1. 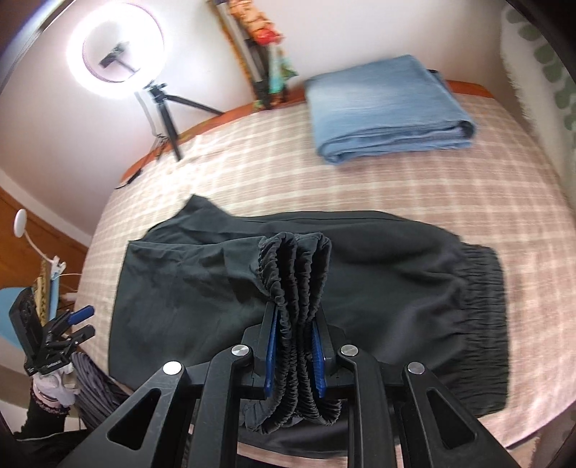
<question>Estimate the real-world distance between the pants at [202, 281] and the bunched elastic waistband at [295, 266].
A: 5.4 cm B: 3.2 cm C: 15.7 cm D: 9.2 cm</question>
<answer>C</answer>
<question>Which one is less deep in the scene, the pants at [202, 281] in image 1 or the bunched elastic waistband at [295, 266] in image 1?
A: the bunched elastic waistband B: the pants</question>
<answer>A</answer>
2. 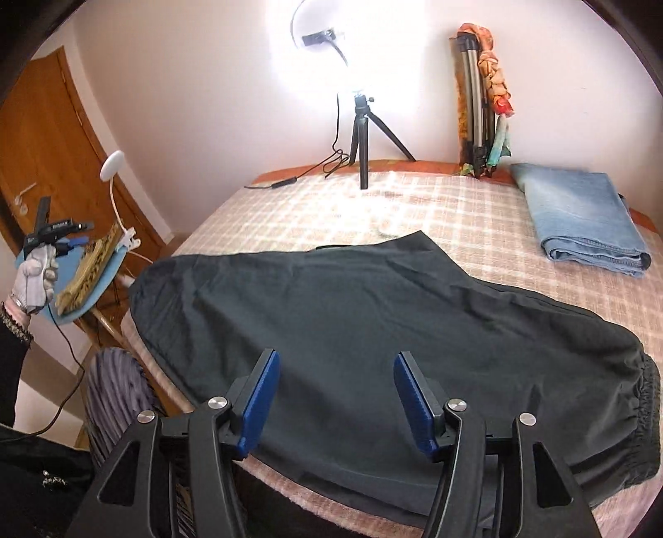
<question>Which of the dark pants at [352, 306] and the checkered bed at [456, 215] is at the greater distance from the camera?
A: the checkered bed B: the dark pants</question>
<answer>A</answer>
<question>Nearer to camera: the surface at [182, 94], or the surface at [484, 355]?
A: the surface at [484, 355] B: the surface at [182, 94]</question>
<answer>A</answer>
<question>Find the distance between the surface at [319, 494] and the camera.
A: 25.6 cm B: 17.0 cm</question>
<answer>B</answer>
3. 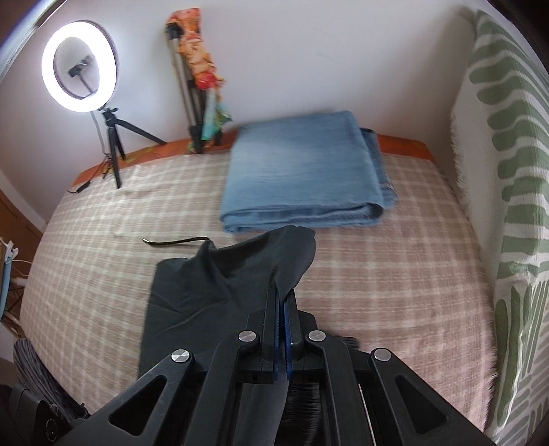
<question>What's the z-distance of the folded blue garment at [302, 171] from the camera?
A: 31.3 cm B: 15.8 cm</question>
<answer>A</answer>
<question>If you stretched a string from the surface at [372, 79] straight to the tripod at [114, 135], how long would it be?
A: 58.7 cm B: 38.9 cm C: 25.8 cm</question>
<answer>A</answer>
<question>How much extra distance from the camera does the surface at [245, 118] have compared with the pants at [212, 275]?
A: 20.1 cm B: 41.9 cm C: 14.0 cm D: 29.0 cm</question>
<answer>A</answer>
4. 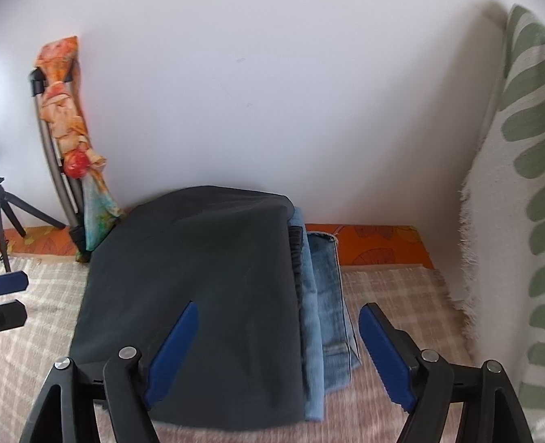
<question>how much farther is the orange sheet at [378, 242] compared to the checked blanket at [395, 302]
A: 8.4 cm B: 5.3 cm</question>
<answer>A</answer>
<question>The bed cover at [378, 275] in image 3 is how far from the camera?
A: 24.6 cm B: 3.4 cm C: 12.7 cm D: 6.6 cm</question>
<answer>A</answer>
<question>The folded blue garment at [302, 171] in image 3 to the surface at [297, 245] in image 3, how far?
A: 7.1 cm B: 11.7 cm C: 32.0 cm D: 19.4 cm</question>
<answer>D</answer>
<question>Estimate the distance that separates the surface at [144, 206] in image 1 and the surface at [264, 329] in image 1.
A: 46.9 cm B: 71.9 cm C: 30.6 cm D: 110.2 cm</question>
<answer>A</answer>
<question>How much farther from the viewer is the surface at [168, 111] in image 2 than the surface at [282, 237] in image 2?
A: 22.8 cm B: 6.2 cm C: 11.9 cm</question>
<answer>A</answer>
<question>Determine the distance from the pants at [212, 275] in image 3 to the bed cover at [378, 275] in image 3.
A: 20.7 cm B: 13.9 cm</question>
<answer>A</answer>
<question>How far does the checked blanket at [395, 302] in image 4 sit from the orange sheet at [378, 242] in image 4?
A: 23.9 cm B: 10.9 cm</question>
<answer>B</answer>
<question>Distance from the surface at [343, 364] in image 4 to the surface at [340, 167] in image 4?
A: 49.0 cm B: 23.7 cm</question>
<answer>B</answer>
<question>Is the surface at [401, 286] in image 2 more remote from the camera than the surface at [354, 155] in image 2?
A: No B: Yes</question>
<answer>A</answer>
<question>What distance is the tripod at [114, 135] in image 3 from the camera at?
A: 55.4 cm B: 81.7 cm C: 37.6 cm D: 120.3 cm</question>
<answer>C</answer>
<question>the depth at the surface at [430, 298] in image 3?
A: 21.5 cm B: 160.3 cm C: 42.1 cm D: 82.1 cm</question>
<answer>A</answer>
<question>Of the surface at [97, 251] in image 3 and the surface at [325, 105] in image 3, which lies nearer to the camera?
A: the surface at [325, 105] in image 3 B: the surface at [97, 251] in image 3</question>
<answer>B</answer>
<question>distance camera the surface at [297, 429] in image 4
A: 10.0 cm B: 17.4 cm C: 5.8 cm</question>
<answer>B</answer>
